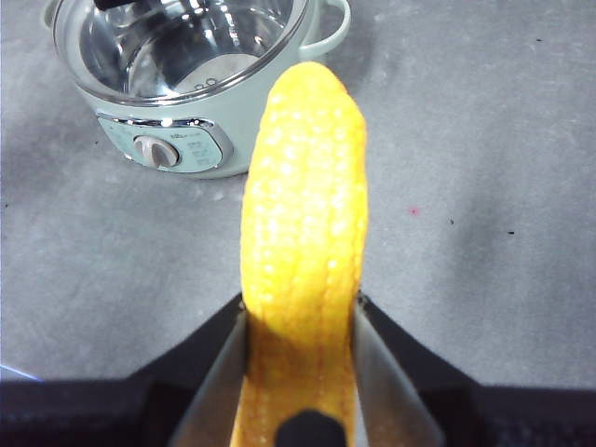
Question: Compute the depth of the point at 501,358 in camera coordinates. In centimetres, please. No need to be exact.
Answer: 35 centimetres.

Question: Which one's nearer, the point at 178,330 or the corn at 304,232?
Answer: The corn at 304,232.

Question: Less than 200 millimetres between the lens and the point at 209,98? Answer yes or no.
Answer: No.

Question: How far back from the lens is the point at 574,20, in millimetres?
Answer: 479 millimetres.

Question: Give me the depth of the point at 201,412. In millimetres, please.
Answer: 82 millimetres.

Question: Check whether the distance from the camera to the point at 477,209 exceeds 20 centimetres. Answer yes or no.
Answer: Yes.

